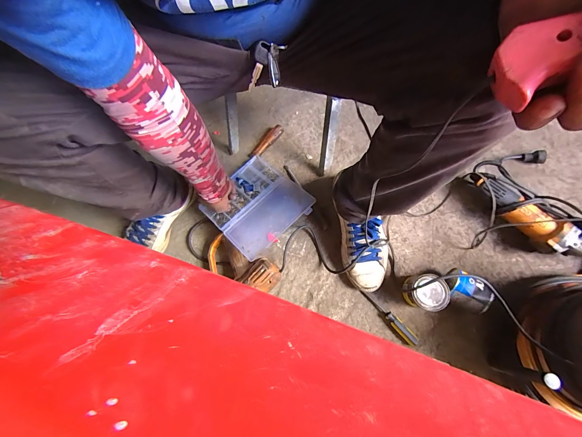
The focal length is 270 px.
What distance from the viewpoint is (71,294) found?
141 mm

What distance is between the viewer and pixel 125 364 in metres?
0.110

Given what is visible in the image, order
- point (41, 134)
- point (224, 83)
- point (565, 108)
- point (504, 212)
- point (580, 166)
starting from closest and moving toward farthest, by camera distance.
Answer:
point (565, 108)
point (41, 134)
point (224, 83)
point (504, 212)
point (580, 166)

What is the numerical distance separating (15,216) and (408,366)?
0.959 ft

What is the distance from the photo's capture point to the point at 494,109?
23.6 cm

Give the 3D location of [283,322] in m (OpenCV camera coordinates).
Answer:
(-0.004, 0.060, 0.155)

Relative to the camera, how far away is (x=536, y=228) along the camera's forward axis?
22.96 inches

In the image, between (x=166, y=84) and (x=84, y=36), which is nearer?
(x=84, y=36)

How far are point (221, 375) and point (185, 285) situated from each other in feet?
0.218

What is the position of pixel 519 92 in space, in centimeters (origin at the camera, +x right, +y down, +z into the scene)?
(13.6, -7.5, 16.2)

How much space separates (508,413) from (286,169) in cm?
64.5

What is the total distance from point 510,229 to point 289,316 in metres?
0.730

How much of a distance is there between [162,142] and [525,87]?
37.7 centimetres

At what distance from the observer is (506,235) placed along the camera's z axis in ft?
2.148

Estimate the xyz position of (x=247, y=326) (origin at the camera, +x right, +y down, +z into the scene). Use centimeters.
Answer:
(-2.4, 5.9, 14.8)

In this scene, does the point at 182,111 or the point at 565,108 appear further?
the point at 182,111

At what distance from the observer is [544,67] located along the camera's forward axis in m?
0.156

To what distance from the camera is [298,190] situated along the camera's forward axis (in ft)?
2.168

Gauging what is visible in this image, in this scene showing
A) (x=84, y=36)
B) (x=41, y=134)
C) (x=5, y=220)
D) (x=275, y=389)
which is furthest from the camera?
(x=41, y=134)

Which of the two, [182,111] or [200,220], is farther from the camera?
[200,220]

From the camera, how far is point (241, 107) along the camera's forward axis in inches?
30.62

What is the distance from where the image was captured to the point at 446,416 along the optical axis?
4.89 inches

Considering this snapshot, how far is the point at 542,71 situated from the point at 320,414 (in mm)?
216
